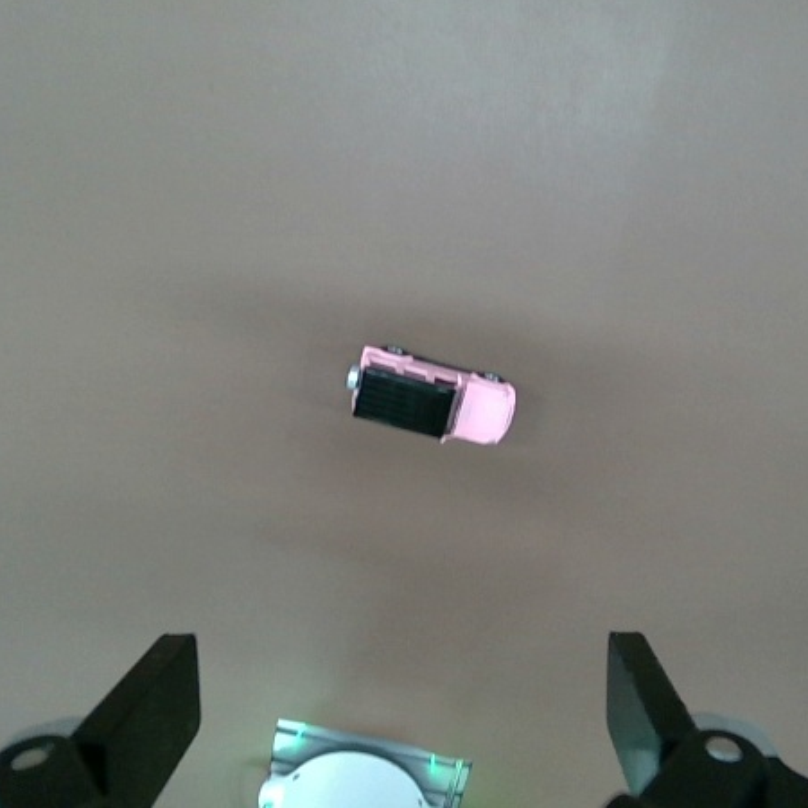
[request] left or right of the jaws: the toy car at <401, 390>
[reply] Left
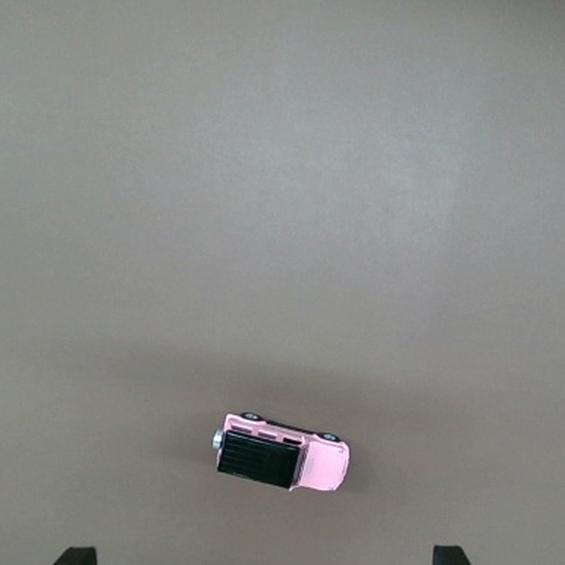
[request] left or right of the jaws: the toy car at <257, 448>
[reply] Left
